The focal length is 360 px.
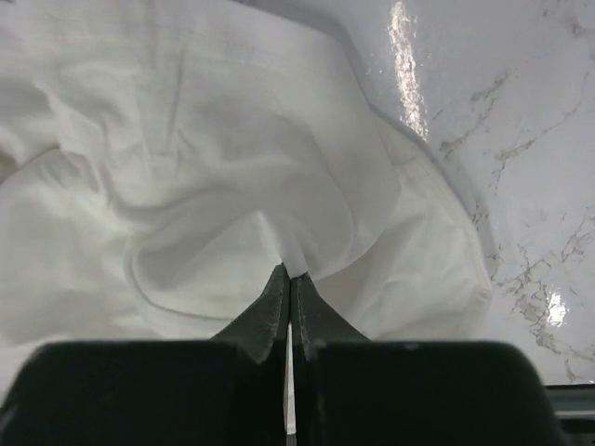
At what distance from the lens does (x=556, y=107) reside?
0.504 feet

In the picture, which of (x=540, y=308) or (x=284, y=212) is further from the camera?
(x=540, y=308)

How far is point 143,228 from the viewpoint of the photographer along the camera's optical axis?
0.587 ft

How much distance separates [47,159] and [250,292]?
0.371ft

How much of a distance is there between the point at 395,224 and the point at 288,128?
7.6 centimetres

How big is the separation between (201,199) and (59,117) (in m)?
0.07

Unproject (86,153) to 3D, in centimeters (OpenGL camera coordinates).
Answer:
(-9.5, 3.2, -16.4)

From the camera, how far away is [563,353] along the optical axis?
0.25 m

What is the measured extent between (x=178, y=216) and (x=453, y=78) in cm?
13.8

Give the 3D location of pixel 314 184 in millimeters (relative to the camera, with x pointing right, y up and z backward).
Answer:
(9, 18, -169)

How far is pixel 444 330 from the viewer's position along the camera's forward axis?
0.22m

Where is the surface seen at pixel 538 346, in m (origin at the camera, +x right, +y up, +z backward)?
(0.166, -0.083, -0.245)

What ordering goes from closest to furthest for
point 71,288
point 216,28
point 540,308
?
point 216,28 → point 71,288 → point 540,308

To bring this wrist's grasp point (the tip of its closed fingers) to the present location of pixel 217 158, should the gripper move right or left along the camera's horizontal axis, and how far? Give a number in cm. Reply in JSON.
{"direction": "left", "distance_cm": 3.4}

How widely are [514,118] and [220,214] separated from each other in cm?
14.0

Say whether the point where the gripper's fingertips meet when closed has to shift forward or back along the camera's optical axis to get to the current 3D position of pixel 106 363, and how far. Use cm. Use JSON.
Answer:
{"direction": "back", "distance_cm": 11.5}

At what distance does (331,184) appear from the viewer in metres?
0.17

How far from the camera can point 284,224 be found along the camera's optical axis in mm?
165

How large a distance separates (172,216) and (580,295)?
0.24m

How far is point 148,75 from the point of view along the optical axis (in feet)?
0.48

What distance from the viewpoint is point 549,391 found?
27.4 cm

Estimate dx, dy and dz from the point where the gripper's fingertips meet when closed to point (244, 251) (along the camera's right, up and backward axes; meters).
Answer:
(-0.021, 0.008, -0.018)

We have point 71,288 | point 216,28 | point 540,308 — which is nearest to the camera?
point 216,28

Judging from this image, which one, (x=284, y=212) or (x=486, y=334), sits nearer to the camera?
(x=284, y=212)

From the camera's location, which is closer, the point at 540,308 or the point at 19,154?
the point at 19,154

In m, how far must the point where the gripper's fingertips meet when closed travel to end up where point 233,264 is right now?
0.03

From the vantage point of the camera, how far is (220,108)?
15.7cm
